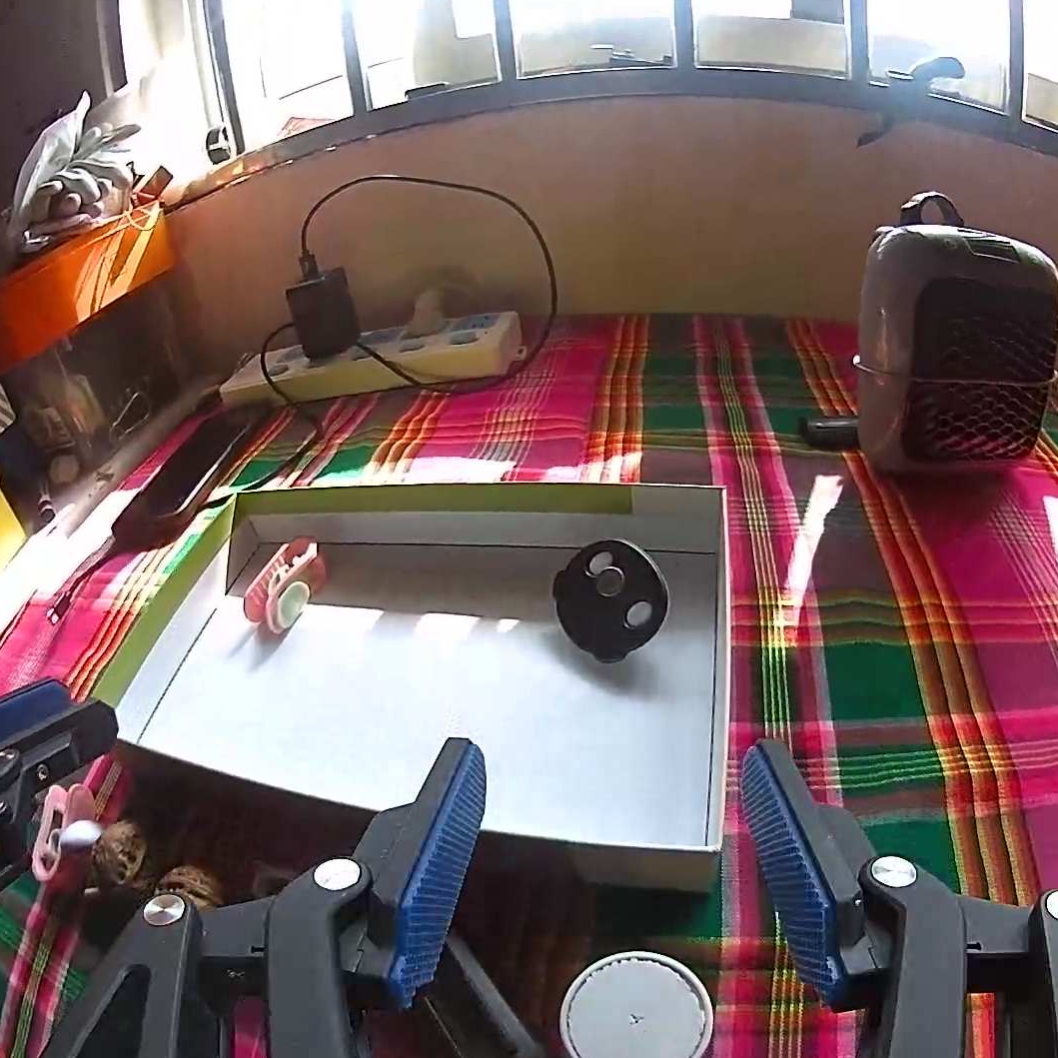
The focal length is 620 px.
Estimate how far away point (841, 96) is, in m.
0.324
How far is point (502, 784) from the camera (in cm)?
19.2
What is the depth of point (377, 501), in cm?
26.1
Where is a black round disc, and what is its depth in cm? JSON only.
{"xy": [609, 593], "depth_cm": 21.9}
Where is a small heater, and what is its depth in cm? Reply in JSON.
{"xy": [959, 323], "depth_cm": 22.8}
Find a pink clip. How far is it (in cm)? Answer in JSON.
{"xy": [276, 598], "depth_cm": 24.0}
